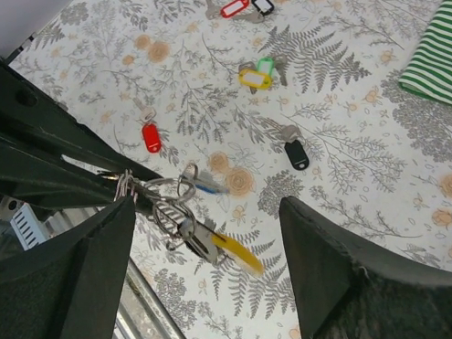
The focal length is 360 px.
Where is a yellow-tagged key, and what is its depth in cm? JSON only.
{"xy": [256, 79], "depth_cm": 50.5}
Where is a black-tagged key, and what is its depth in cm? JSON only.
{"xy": [294, 149], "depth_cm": 45.9}
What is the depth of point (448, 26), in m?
0.439
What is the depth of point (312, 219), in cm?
11.2
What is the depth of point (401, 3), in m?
0.478
